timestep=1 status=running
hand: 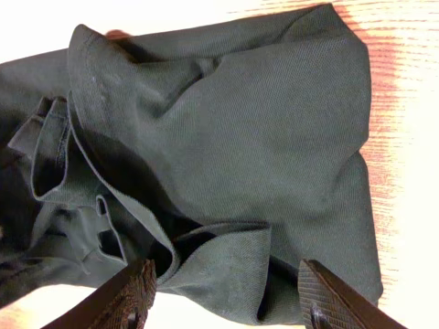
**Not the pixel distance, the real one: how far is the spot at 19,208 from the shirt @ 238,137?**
About 240 millimetres

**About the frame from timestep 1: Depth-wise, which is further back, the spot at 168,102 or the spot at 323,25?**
The spot at 168,102

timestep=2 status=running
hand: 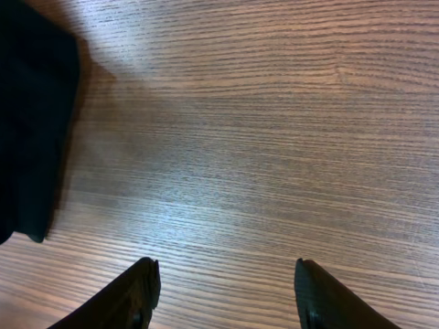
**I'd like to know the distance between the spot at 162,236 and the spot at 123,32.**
About 161 millimetres

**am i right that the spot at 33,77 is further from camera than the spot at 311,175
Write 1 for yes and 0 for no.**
1

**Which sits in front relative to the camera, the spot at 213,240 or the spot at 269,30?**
The spot at 269,30

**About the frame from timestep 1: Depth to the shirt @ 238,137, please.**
About 168 millimetres

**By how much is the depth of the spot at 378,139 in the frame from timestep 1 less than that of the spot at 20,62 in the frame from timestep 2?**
54 millimetres

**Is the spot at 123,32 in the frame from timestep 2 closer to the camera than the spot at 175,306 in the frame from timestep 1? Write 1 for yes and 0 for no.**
1

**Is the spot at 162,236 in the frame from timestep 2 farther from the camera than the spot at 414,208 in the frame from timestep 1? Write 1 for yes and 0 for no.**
1

